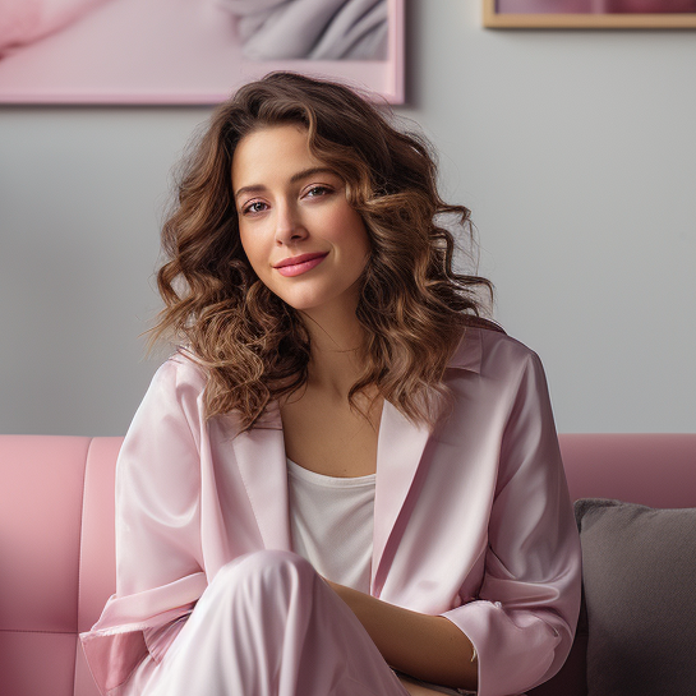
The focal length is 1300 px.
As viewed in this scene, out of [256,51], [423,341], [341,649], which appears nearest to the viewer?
[341,649]

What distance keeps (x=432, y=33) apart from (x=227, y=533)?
120cm

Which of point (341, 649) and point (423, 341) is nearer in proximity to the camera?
point (341, 649)

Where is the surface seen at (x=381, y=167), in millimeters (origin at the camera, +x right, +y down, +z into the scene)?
(43, -234, 1687)

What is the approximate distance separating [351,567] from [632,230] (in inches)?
43.1

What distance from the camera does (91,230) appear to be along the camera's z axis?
2.42m

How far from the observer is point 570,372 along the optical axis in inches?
96.6

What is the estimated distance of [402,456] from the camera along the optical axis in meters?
1.63

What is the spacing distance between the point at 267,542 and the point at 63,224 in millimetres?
1033

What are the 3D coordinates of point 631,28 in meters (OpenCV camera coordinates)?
(0.53, -0.59, 2.43)

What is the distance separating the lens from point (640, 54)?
2.44 m

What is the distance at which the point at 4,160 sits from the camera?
2412mm

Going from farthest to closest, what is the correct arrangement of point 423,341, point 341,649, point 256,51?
1. point 256,51
2. point 423,341
3. point 341,649

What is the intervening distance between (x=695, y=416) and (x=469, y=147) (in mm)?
657

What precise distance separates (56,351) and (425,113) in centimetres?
82

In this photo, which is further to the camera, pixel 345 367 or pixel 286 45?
pixel 286 45

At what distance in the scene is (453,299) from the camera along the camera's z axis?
5.70ft

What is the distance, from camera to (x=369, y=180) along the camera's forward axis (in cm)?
164

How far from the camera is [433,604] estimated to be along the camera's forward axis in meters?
1.56

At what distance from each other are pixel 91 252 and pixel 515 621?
1.22m

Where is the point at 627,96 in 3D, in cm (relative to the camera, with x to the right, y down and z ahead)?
(52, -47, 244)

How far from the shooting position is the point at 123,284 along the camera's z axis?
243 centimetres

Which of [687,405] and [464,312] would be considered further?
[687,405]
